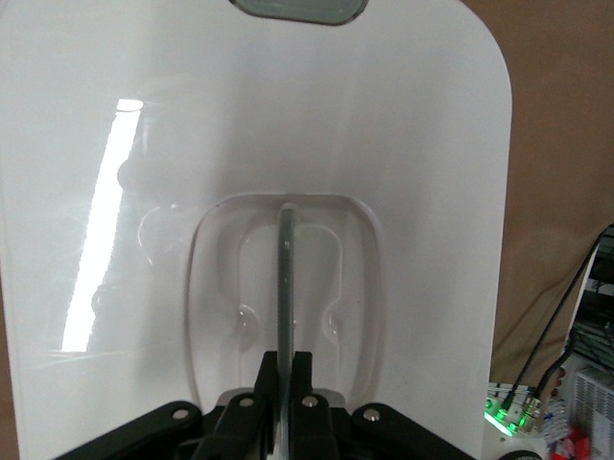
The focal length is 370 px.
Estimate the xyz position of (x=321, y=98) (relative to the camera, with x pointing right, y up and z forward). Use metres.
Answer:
(0.006, 0.065, 0.179)

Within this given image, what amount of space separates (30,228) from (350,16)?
0.17 m

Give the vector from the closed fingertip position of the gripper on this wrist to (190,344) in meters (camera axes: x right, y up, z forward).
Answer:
(-0.049, 0.007, 0.021)

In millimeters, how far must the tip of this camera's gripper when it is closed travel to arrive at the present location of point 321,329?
38

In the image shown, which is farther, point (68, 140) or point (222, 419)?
point (68, 140)

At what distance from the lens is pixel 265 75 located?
174 mm

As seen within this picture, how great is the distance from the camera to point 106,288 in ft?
0.57

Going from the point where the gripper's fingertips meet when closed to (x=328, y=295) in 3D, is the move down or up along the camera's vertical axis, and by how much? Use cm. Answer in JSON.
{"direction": "up", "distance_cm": 3.0}

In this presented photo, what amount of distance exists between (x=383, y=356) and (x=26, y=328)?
6.76 inches

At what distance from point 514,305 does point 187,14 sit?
2.329 ft

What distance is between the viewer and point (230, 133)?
0.18 metres

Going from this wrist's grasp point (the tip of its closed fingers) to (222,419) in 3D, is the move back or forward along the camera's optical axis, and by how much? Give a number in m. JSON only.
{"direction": "back", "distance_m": 0.056}

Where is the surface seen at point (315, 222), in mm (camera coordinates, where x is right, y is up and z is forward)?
(3, 6, 190)

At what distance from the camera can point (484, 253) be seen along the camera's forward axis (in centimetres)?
20.3

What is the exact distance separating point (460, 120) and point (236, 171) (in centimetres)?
11.4

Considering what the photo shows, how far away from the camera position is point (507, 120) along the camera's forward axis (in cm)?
18.4

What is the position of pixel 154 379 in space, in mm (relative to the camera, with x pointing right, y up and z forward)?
(-77, -72, 182)

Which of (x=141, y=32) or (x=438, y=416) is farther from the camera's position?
(x=438, y=416)

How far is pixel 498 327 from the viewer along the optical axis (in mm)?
678

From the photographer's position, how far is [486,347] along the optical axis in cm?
21.3

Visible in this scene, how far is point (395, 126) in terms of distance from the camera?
186 mm

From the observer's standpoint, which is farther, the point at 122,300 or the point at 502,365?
the point at 502,365

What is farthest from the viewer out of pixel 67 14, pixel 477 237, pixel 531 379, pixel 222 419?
pixel 531 379

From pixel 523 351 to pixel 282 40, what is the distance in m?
0.75

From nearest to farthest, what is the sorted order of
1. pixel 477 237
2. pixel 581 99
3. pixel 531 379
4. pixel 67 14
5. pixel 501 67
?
pixel 67 14 → pixel 501 67 → pixel 477 237 → pixel 581 99 → pixel 531 379

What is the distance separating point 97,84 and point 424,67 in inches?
5.93

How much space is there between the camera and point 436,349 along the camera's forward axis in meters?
0.21
